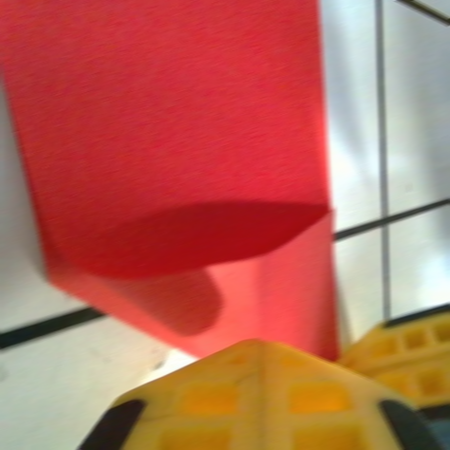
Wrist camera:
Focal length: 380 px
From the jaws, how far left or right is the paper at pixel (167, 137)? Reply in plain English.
From here, 0.9 inches to the left.
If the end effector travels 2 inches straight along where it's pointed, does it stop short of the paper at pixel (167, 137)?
no
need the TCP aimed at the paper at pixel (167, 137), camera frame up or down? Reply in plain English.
Looks like up.
